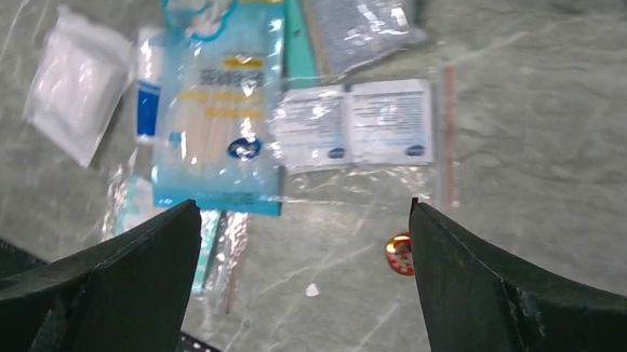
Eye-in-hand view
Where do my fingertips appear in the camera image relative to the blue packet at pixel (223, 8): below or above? Below
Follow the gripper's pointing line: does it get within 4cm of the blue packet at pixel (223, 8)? No
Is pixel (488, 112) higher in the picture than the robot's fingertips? Yes
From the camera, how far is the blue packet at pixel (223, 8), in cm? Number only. 28.8
